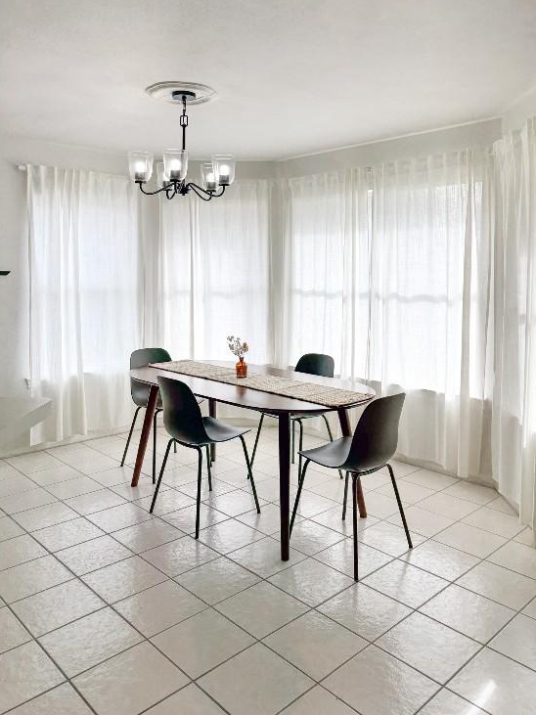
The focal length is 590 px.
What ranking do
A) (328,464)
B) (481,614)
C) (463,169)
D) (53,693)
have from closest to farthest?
1. (53,693)
2. (481,614)
3. (328,464)
4. (463,169)

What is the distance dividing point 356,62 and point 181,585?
8.51ft

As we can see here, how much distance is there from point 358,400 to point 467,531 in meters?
1.01

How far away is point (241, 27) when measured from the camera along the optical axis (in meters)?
2.40

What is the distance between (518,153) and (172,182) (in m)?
2.01

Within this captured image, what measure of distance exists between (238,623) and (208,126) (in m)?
3.11

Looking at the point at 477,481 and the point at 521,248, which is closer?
the point at 521,248

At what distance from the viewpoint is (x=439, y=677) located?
7.05 feet

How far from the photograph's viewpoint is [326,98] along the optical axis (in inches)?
134

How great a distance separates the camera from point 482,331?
397 centimetres

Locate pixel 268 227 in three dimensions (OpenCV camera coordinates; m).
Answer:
(0.00, -1.18, 5.39)

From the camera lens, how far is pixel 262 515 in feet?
11.8

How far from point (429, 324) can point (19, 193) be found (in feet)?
10.6

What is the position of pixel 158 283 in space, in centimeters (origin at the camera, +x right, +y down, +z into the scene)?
(-98, -67, 535)

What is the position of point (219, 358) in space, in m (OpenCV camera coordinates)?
(-0.45, 0.01, 5.56)

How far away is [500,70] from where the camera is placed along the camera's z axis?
115 inches

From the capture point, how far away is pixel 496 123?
12.6 ft

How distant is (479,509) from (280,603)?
5.45 feet

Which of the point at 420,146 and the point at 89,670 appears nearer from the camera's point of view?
the point at 89,670

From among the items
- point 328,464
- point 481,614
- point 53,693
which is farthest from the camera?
point 328,464

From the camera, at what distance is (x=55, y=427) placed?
481 centimetres

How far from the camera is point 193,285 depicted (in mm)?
5394

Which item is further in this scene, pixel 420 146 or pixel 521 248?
pixel 420 146
